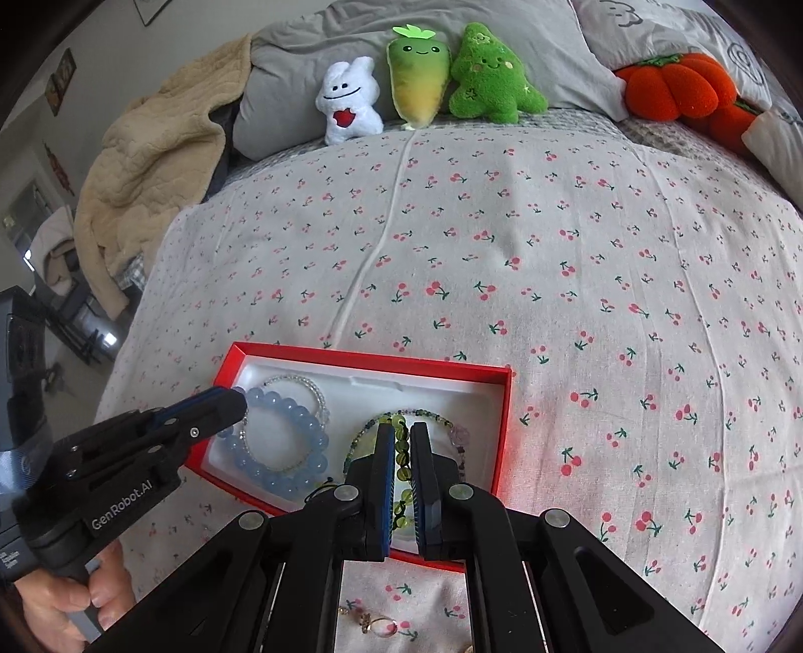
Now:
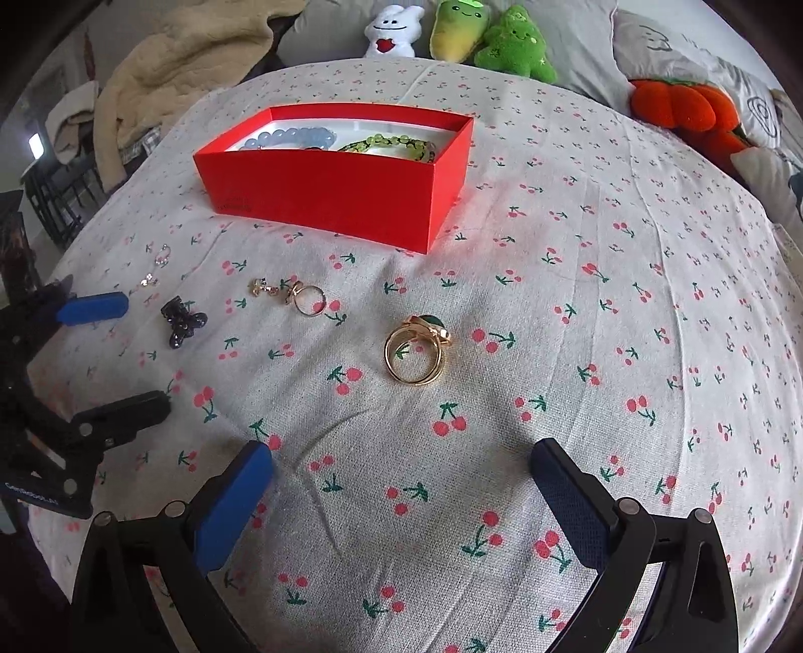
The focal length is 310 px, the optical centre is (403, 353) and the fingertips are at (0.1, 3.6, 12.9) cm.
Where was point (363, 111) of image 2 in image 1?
[359, 359]
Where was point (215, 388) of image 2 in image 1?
out of view
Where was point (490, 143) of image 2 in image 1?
[524, 320]
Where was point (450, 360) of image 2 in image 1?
out of view
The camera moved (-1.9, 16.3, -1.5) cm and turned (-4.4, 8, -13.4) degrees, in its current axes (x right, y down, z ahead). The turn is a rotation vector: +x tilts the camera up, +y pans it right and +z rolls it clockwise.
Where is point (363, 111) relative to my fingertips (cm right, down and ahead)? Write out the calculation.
In image 1: (359, 359)
Lens distortion: too large to triangulate
Estimated depth ~ 17.7 cm
Right of the camera ~ -2.9 cm
Down from the camera ~ -17.9 cm
From the fingertips = (right, down, depth) - fingertips = (-2.9, -17.9, 17.7) - (0.1, 3.6, 12.9) = (-3.0, -21.5, 4.8) cm
Would closing now pinch that exact spot? no
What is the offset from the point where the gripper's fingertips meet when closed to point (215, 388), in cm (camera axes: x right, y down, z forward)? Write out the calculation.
In image 1: out of view, so can't triangulate
Estimated depth ~ 12.2 cm
Right of the camera ~ -8.6 cm
Down from the camera ~ 1.6 cm
From the fingertips = (right, down, depth) - fingertips = (-8.6, 1.6, 12.2) - (0.1, 3.6, 12.9) = (-8.7, -2.0, -0.7) cm
Would closing now pinch that exact spot? no
